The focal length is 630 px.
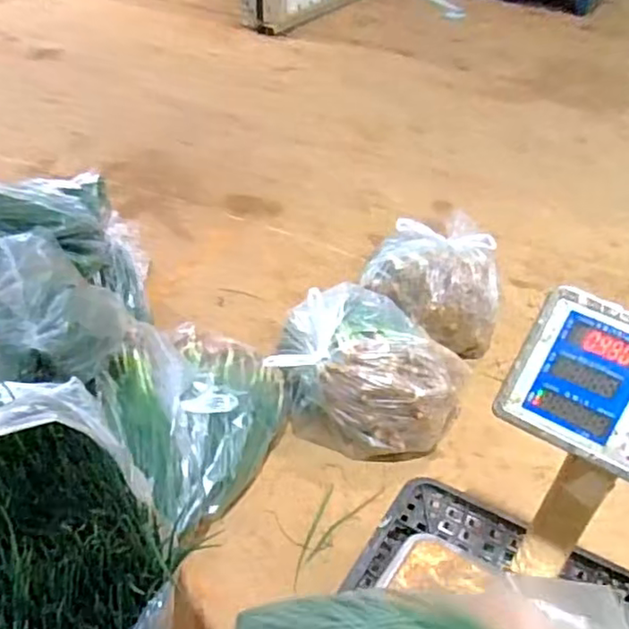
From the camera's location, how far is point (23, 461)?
23.38 inches

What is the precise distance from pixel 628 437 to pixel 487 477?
505mm

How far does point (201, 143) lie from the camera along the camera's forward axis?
6.650 ft

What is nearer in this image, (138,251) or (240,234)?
(138,251)

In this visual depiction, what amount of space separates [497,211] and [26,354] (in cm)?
141.9

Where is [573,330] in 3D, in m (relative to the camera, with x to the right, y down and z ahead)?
(0.263, 0.021, 0.631)

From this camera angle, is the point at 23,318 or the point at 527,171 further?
the point at 527,171

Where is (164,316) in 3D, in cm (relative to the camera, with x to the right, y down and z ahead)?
(-32.0, 1.7, 137.7)

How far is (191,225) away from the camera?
1613 mm

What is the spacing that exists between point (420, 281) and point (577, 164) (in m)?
0.936

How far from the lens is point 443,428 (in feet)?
3.573

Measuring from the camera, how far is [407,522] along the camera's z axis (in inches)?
33.79

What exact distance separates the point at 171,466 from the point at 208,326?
1.734 feet

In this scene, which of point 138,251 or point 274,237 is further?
point 274,237

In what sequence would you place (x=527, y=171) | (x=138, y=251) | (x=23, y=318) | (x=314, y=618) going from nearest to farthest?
1. (x=314, y=618)
2. (x=23, y=318)
3. (x=138, y=251)
4. (x=527, y=171)

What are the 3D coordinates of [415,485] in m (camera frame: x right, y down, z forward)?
(0.151, 0.257, 0.893)

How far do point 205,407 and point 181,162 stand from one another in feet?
3.675

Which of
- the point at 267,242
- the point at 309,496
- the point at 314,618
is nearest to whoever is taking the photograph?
the point at 314,618

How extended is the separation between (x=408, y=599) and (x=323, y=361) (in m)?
0.563

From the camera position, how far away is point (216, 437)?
100.9 cm

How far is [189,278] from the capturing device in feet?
4.803

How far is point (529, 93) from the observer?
2.412m

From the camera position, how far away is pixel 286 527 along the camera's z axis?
98.2 cm
